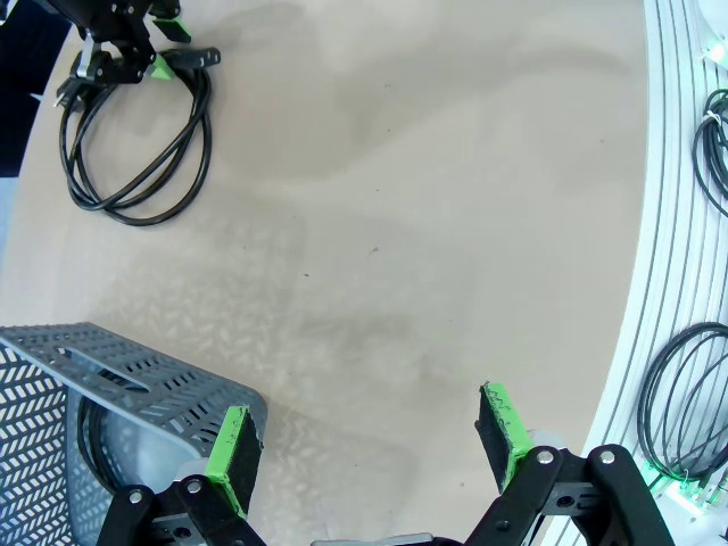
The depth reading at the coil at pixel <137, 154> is 31 centimeters.
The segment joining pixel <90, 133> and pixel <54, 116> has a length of 7 centimeters.
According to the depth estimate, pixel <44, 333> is 23 centimeters from the camera.
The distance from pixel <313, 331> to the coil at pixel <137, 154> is 22 centimeters.
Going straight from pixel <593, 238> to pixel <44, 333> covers 42 centimeters.
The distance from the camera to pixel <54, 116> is 32 centimeters.
